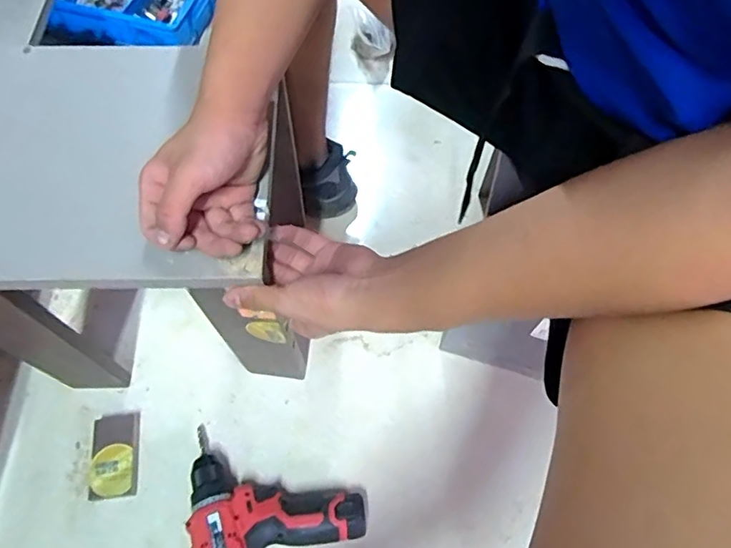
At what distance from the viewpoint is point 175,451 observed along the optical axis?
2.226 feet

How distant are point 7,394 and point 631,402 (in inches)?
29.73

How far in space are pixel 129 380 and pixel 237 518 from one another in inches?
9.51

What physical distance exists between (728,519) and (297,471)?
0.53 metres

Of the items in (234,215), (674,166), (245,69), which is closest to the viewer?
(674,166)

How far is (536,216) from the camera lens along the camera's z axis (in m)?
0.32

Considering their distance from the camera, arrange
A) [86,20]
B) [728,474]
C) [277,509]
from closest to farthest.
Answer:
[728,474]
[277,509]
[86,20]

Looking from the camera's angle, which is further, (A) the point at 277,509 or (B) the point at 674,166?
(A) the point at 277,509

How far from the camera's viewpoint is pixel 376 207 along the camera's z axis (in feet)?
2.75

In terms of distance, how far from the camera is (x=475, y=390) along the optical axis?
2.317 feet

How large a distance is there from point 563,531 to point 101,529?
0.58 metres

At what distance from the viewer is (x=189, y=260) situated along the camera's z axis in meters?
0.44

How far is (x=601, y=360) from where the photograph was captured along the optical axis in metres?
0.29

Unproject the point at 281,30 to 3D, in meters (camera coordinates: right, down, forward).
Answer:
(-0.056, -0.162, 0.365)

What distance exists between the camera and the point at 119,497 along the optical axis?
25.49 inches

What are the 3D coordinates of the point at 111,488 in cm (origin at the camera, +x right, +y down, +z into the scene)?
(-29.8, 25.2, 64.5)

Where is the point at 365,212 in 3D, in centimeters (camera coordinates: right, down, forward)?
(0.1, -9.4, 83.1)

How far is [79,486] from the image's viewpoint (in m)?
0.66

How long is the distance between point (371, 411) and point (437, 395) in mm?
87

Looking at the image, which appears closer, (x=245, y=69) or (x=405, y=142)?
(x=245, y=69)

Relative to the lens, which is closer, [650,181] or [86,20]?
[650,181]

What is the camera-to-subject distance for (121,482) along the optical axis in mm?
647

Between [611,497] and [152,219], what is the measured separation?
35.5 centimetres
